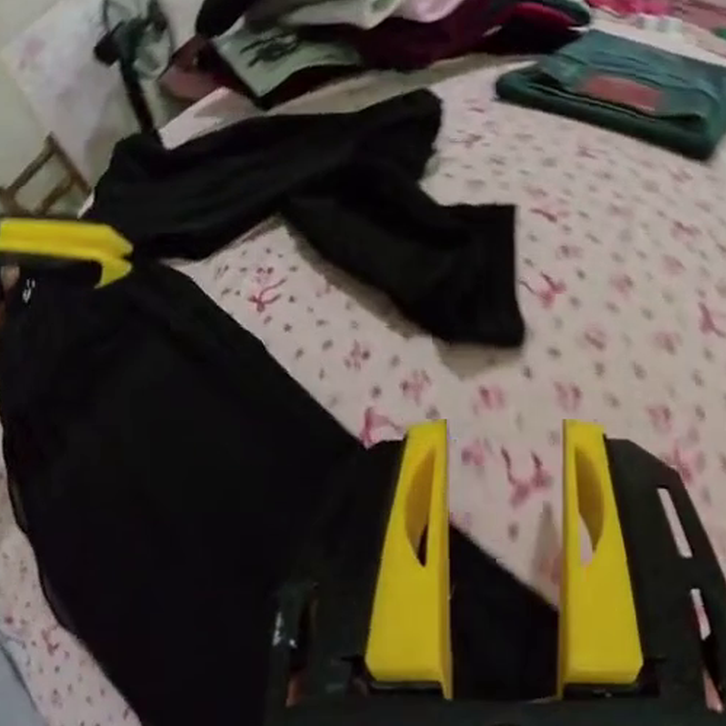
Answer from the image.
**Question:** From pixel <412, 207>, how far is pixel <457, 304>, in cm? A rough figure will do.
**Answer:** Approximately 9 centimetres.

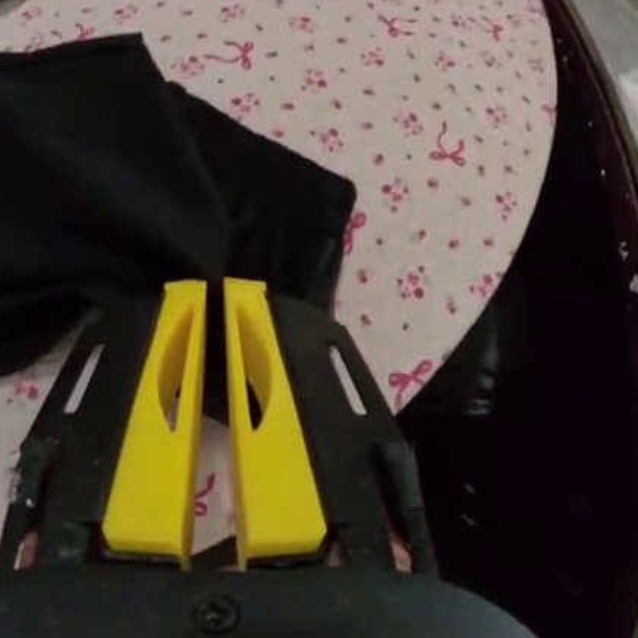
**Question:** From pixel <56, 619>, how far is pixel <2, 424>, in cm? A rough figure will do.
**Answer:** Approximately 16 centimetres.

